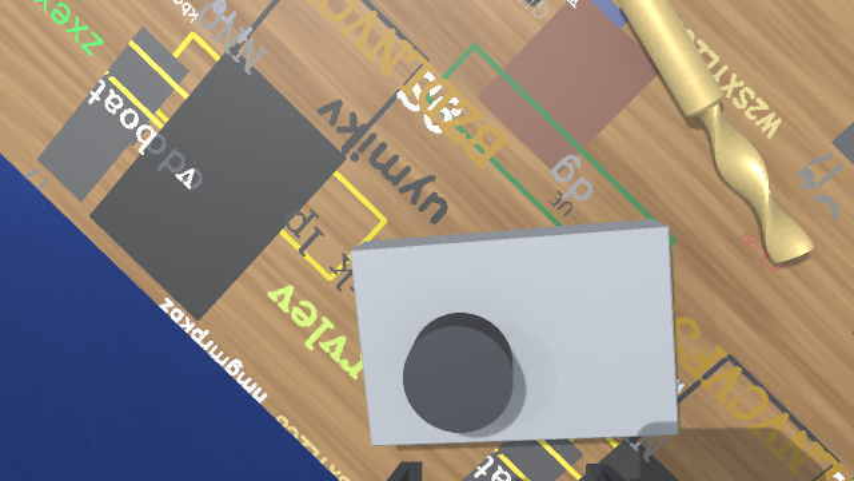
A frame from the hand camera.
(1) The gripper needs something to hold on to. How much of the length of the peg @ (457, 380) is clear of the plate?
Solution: 0.014 m
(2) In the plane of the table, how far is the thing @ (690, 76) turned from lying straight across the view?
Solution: 58 degrees
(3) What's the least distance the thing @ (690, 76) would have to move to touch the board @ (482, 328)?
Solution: 0.020 m
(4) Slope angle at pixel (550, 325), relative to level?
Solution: 0 degrees
